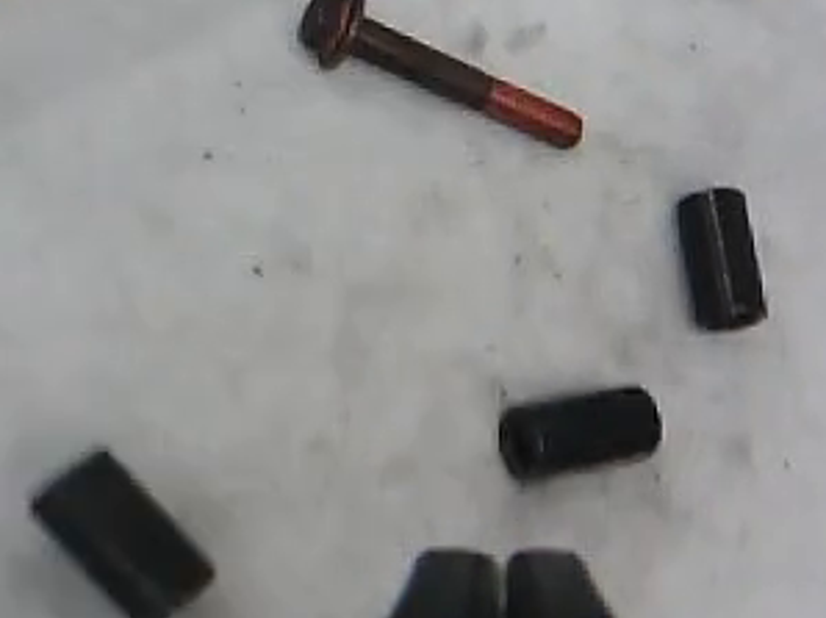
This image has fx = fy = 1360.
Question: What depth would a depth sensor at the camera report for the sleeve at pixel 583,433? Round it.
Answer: 30 centimeters

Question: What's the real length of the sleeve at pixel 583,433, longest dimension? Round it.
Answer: 4 centimeters

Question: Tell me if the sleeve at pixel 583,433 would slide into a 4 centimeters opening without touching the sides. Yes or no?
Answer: yes

